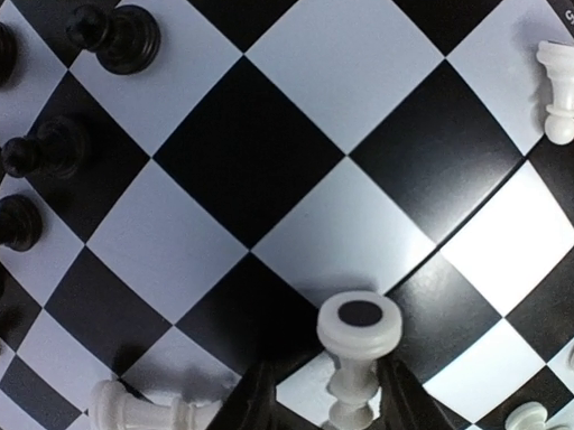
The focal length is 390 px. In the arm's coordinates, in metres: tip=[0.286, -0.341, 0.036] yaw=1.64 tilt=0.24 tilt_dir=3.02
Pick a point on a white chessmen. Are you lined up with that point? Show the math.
White chessmen: pixel (120, 414)
Going straight down, the gripper lands at: (327, 378)
Gap right in the picture ≈ -0.058 m
Gap up in the picture ≈ -0.010 m
Picture right, in the arm's axes = (cos(yaw), sin(yaw)) = (cos(1.64), sin(1.64)) = (-0.069, 0.998)
Picture up, in the arm's axes = (-sin(yaw), cos(yaw)) = (-0.998, -0.069)
Move = gap right * picture right + gap up * picture up = -0.058 * (-0.069, 0.998) + (-0.010) * (-0.998, -0.069) = (0.014, -0.057) m
New position = tip + move = (0.286, -0.341) + (0.014, -0.057) = (0.300, -0.398) m
Distance to move = sqrt(0.014^2 + (-0.057)^2) = 0.059 m
Lined up (within 0.02 m)? 0.059 >= 0.02, so no
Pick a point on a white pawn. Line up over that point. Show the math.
White pawn: pixel (571, 64)
Going straight down, the gripper lands at: (327, 378)
Gap right in the picture ≈ 0.055 m
Gap up in the picture ≈ 0.079 m
Picture right, in the arm's axes = (cos(yaw), sin(yaw)) = (cos(1.64), sin(1.64)) = (-0.069, 0.998)
Picture up, in the arm's axes = (-sin(yaw), cos(yaw)) = (-0.998, -0.069)
Move = gap right * picture right + gap up * picture up = 0.055 * (-0.069, 0.998) + 0.079 * (-0.998, -0.069) = (-0.083, 0.049) m
New position = tip + move = (0.286, -0.341) + (-0.083, 0.049) = (0.203, -0.292) m
Distance to move = sqrt((-0.083)^2 + 0.049^2) = 0.096 m
Lined up before the move (within 0.02 m)? 0.096 >= 0.02, so no
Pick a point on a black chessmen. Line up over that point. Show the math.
Black chessmen: pixel (125, 36)
Going straight down, the gripper lands at: (327, 378)
Gap right in the picture ≈ -0.039 m
Gap up in the picture ≈ 0.086 m
Picture right, in the arm's axes = (cos(yaw), sin(yaw)) = (cos(1.64), sin(1.64)) = (-0.069, 0.998)
Picture up, in the arm's axes = (-sin(yaw), cos(yaw)) = (-0.998, -0.069)
Move = gap right * picture right + gap up * picture up = -0.039 * (-0.069, 0.998) + 0.086 * (-0.998, -0.069) = (-0.083, -0.045) m
New position = tip + move = (0.286, -0.341) + (-0.083, -0.045) = (0.203, -0.386) m
Distance to move = sqrt((-0.083)^2 + (-0.045)^2) = 0.094 m
Lined up before the move (within 0.02 m)? 0.094 >= 0.02, so no
